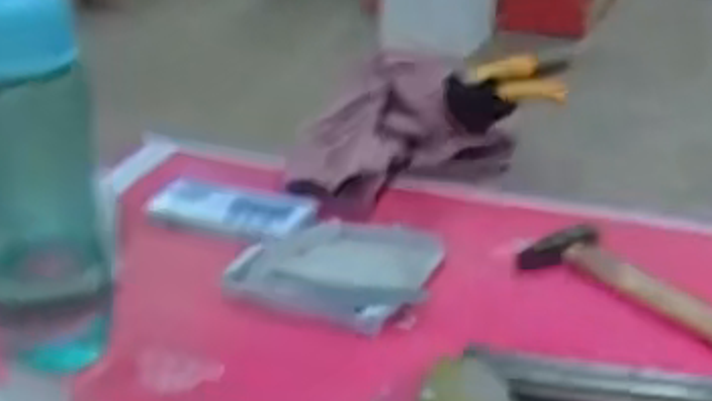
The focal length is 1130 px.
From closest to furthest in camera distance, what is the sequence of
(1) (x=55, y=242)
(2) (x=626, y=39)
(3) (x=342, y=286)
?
(1) (x=55, y=242), (3) (x=342, y=286), (2) (x=626, y=39)

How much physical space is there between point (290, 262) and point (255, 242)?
0.113 feet

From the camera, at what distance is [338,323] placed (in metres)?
0.776

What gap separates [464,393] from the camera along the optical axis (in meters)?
0.579

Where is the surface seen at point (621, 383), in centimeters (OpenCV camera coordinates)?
(15.4, 10.6, 65.2)

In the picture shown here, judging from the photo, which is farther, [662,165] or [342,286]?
[662,165]

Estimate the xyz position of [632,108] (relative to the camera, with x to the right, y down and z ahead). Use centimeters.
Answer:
(27.8, -9.3, 113.0)

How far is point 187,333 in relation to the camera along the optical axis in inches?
29.60

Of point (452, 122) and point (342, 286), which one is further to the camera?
point (452, 122)

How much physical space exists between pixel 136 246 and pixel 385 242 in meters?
0.186

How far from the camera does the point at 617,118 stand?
1086 millimetres

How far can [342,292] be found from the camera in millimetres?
805

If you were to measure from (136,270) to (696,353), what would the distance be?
0.387 m

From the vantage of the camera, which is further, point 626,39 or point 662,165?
point 626,39

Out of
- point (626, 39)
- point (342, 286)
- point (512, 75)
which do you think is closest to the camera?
point (342, 286)

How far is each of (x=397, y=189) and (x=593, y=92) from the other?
270mm

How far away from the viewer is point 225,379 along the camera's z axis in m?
0.710

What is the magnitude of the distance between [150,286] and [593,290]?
0.310 m

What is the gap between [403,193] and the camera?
3.183 ft

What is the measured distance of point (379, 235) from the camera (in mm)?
841

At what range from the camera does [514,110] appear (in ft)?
3.251

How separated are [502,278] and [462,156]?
0.644 feet

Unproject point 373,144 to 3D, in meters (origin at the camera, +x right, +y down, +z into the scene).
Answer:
(0.015, -0.048, 0.980)
